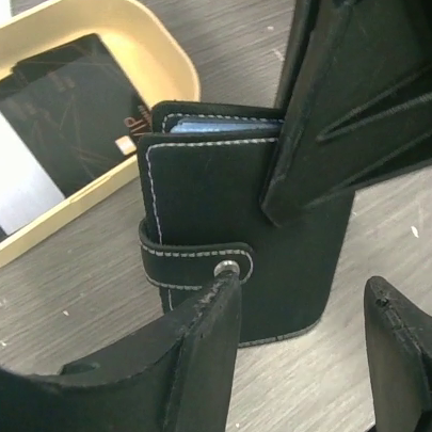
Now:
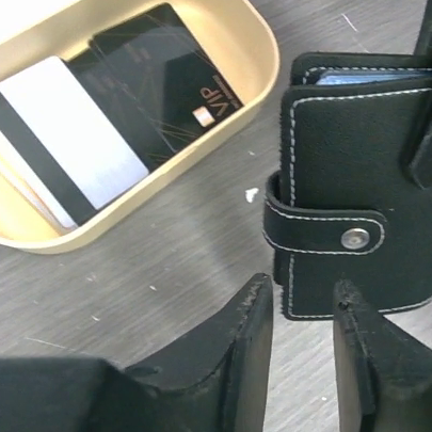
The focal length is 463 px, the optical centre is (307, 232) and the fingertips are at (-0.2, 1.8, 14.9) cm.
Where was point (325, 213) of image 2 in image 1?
[193, 249]
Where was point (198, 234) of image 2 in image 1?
[117, 260]
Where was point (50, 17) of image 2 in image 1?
out of view
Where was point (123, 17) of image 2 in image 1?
[49, 46]
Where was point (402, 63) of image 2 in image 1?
[254, 114]
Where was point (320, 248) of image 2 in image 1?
[194, 282]
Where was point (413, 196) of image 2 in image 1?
[274, 234]
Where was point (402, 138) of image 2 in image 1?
[255, 181]
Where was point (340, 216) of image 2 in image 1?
[209, 251]
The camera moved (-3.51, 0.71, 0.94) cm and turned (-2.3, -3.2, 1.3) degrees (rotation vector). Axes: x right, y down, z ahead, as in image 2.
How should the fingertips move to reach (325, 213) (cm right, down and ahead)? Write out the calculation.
Same point in image 1: (193, 249)
Lens distortion: small
With the camera's turn undone = (193, 249) rotated by (2.3, 3.2, -1.3) degrees = (220, 233)
Parallax in x = 220 - 325 = -105 px
Pixels from centre = 220 - 307 = -87 px
Depth = (focal length * move right - pixels from centre * move ahead) / parallax = (463 * (-3.51) - (-87) * 0.94) / (-105) = (-1625.13 - (-81.78)) / (-105) = -1543.35 / (-105) = 14.7 cm
Right of the camera = (x - centre x) * depth / focal length = (325 - 307) * 14.7 / 463 = 0.6 cm
Down from the camera = (y - centre y) * depth / focal length = (213 - 232) * 14.7 / 463 = -0.6 cm
From the fingertips = (right, down, depth) - fingertips = (0.6, -0.6, 14.7) - (-0.2, 1.8, 14.9) = (0.8, -2.4, -0.2) cm
Would the fingertips close on that exact spot? no
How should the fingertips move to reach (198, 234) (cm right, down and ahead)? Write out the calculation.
Same point in image 1: (117, 260)
Lens distortion: small
With the camera's turn undone = (117, 260) rotated by (2.3, 3.2, -1.3) degrees = (147, 245)
Parallax in x = 147 - 198 = -51 px
Pixels from centre = 147 - 307 = -160 px
Depth = (focal length * move right - pixels from centre * move ahead) / parallax = (463 * (-3.51) - (-160) * 0.94) / (-51) = (-1625.13 - (-150.4)) / (-51) = -1474.73 / (-51) = 28.9 cm
Right of the camera = (x - centre x) * depth / focal length = (198 - 307) * 28.9 / 463 = -6.8 cm
Down from the camera = (y - centre y) * depth / focal length = (234 - 232) * 28.9 / 463 = 0.1 cm
From the fingertips = (right, down, depth) - fingertips = (-6.8, 0.1, 28.9) - (-0.2, 1.8, 14.9) = (-6.6, -1.7, 14.0) cm
Would the fingertips close on that exact spot? no
